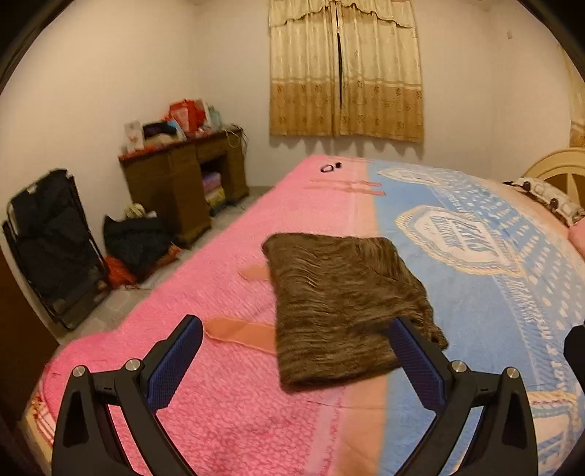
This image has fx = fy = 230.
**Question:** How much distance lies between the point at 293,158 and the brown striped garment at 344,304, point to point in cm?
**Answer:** ~217 centimetres

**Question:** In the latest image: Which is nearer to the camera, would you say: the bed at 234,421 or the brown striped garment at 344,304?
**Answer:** the bed

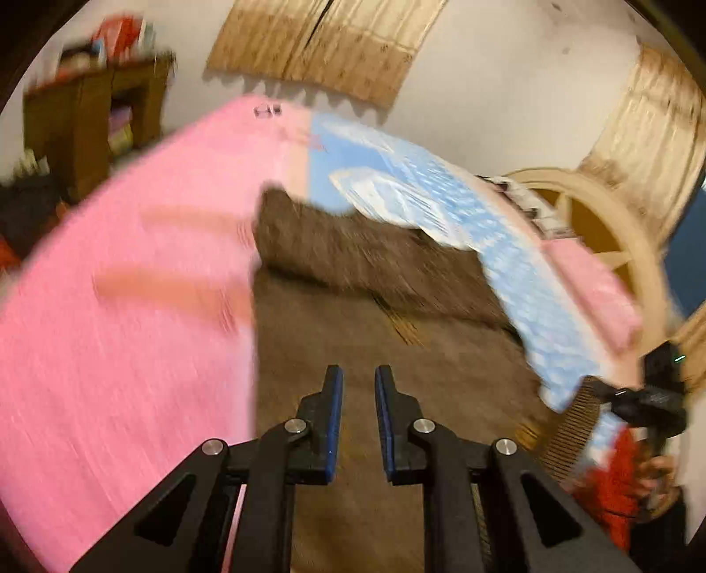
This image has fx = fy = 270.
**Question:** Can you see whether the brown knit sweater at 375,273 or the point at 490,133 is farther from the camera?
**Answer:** the point at 490,133

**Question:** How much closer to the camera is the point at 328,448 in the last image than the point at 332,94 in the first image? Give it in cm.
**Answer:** 159 centimetres

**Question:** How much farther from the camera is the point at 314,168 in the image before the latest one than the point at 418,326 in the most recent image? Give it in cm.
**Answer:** 69 centimetres

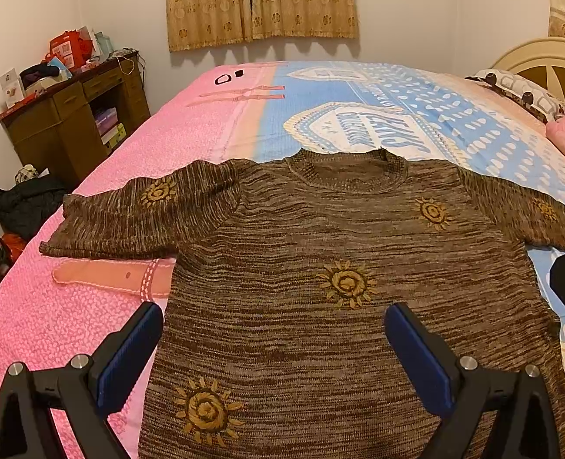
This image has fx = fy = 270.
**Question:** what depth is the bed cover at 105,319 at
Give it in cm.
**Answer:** ~20 centimetres

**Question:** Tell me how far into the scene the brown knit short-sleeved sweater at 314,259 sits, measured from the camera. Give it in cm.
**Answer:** ~25 centimetres

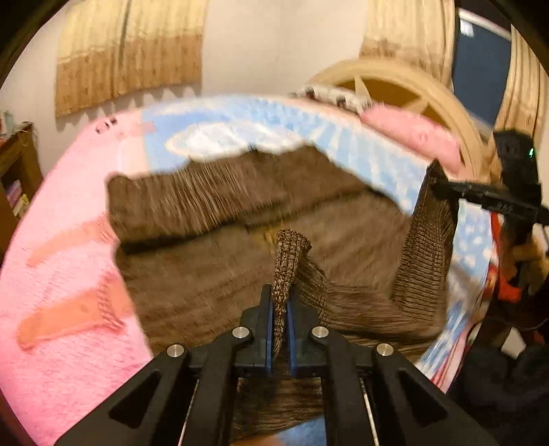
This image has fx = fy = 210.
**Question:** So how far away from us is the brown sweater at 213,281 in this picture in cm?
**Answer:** ~18 centimetres

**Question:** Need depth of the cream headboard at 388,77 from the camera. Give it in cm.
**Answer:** ~108 centimetres

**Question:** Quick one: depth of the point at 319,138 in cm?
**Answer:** ~57 centimetres

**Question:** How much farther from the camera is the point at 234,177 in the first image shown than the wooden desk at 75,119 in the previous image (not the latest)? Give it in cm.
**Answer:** 98 centimetres

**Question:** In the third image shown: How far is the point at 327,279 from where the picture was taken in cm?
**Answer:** ~24 centimetres

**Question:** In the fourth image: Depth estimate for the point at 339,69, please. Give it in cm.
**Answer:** ~137 centimetres

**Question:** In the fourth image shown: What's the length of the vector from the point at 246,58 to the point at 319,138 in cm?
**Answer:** ~198 centimetres

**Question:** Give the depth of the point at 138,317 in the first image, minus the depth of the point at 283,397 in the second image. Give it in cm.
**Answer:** 7 centimetres

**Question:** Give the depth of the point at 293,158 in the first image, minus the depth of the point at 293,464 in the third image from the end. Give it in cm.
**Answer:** 211 centimetres

